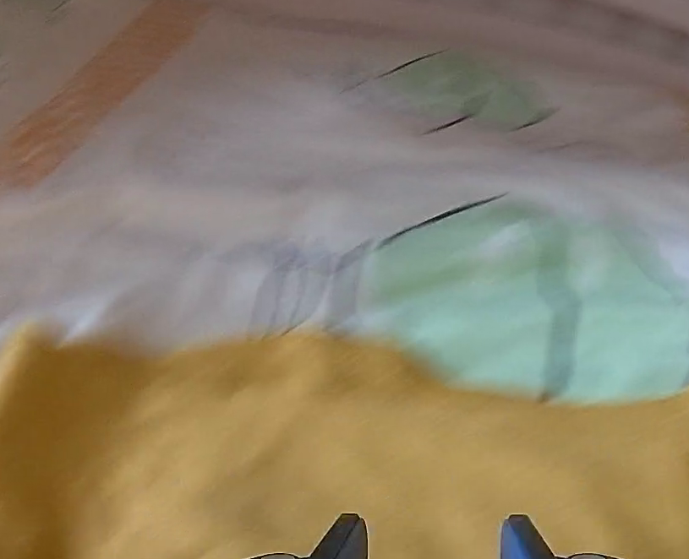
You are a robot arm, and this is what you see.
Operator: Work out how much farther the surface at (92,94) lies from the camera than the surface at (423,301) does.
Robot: Approx. 27.7 cm.
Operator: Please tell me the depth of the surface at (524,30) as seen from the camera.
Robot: Approx. 102.9 cm.
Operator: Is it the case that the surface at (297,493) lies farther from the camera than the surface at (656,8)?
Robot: No.
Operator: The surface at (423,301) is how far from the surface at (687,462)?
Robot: Approx. 17.2 cm.
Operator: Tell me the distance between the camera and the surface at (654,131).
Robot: Approx. 80.0 cm.
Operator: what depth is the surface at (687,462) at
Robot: Approx. 24.9 cm.
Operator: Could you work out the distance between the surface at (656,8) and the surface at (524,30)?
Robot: Approx. 25.4 cm.
